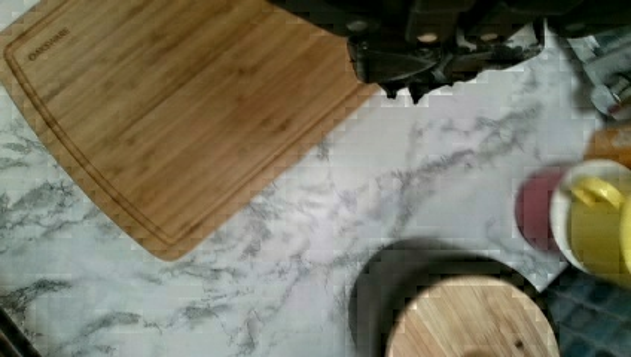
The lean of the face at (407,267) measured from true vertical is 2 degrees.
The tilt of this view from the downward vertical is 6 degrees.
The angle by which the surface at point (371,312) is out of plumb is 0 degrees.
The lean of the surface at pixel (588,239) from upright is 1 degree.
